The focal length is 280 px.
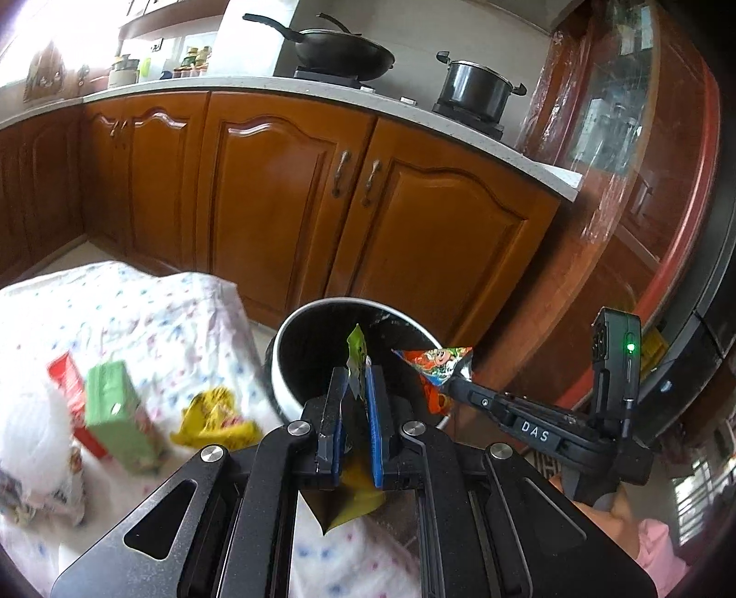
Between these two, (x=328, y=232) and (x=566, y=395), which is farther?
(x=328, y=232)

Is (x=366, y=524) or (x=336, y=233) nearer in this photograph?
(x=366, y=524)

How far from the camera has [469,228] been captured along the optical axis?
59.1 centimetres

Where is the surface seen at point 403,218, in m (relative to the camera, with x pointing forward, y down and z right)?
(0.619, -0.191, 0.112)

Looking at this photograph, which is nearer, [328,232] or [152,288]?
[152,288]

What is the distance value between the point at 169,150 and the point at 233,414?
85.4cm

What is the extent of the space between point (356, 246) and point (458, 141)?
34.7cm

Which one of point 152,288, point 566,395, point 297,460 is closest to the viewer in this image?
point 297,460

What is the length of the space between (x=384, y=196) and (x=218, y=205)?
46.6cm

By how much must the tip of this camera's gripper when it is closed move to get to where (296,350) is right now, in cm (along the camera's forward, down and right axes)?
(19.8, 2.2, -6.8)

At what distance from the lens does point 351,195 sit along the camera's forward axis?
61.7 centimetres

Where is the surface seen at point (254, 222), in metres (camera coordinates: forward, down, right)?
(0.710, -0.215, -0.268)

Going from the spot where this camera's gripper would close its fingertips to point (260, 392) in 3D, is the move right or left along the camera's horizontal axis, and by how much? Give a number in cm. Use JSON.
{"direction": "left", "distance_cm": 8.8}

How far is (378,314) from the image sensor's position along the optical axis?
371mm

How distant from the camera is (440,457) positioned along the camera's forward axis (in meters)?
0.062

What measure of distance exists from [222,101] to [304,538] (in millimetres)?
846

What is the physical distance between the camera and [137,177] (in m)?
0.710

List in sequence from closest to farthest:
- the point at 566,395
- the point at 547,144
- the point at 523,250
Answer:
the point at 566,395, the point at 523,250, the point at 547,144

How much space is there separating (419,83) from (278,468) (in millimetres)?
1211

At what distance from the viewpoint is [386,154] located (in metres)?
0.549

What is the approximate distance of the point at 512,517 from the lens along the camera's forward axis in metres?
0.039

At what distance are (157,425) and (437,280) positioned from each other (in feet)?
2.107

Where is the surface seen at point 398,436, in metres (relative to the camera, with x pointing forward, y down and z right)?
(0.073, 0.038, 0.013)

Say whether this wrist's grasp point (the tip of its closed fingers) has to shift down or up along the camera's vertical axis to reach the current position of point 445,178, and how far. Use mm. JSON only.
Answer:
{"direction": "up", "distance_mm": 302}

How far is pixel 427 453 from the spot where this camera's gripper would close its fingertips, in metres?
0.070

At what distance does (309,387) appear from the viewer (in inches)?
14.28

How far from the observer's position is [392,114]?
1.575ft
